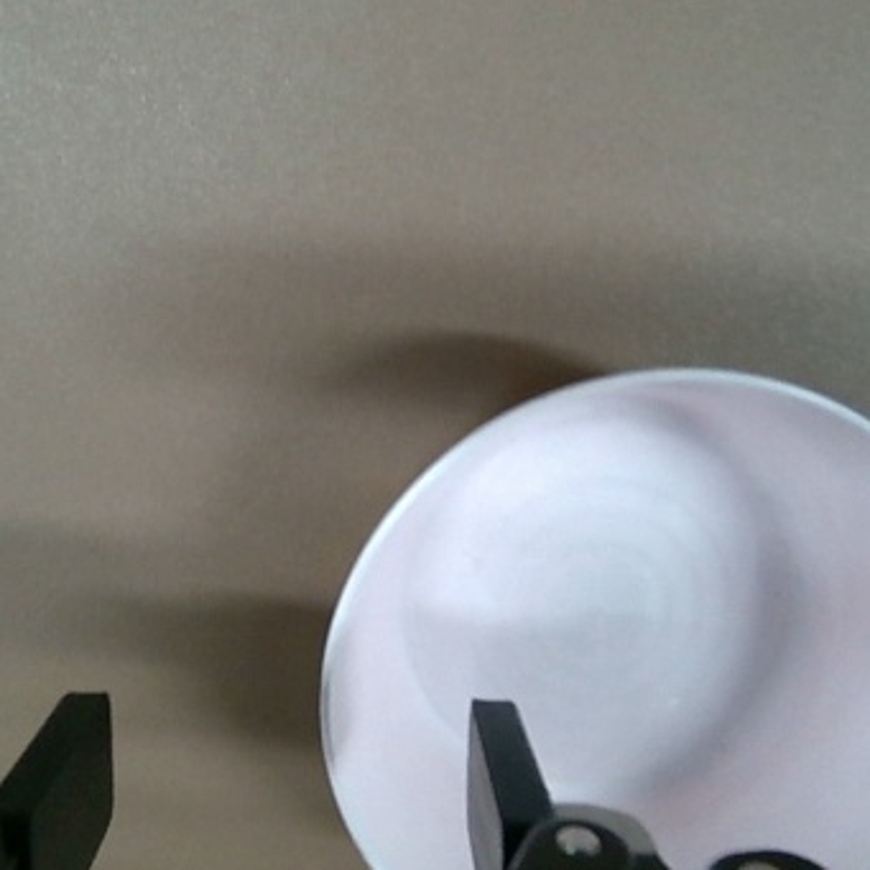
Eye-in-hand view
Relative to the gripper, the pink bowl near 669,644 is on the right.
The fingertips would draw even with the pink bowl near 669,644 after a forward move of 0.047 metres.
